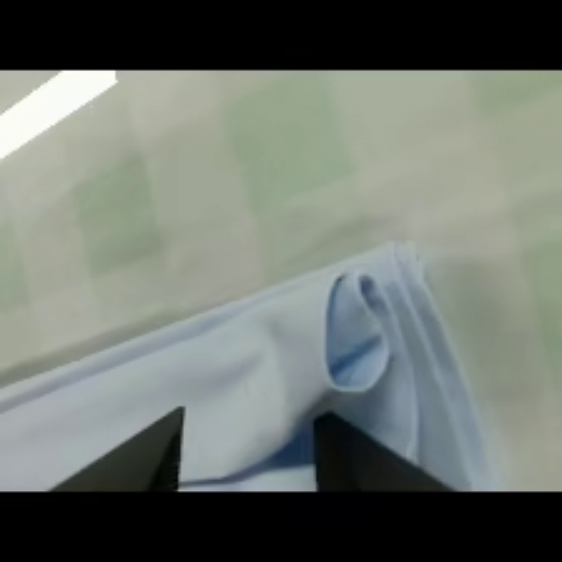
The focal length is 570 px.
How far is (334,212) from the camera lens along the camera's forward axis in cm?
18.4

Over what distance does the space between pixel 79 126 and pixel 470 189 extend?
0.511ft

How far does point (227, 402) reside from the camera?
0.654 feet

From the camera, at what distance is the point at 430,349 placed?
16.6 centimetres

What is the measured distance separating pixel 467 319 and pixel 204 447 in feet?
0.33

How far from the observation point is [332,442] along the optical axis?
0.552ft

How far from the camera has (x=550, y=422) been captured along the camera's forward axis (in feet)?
0.51

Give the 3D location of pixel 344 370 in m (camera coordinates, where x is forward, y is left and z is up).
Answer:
(0.175, -0.031, -0.017)

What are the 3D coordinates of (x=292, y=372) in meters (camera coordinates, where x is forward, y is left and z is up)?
(0.184, -0.015, -0.019)

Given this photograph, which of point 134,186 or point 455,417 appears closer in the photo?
point 455,417

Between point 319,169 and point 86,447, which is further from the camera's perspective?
point 86,447

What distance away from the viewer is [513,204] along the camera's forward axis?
0.519 feet

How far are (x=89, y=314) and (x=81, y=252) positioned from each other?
0.03m

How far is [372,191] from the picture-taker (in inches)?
6.99

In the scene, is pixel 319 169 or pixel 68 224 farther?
pixel 68 224

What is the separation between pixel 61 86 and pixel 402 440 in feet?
0.64

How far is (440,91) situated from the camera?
166mm

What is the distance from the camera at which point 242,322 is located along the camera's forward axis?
0.20 m

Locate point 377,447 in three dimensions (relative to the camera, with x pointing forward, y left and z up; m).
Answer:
(0.157, -0.037, -0.037)

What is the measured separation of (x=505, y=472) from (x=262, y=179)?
11.8cm

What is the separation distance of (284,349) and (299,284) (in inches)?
0.89
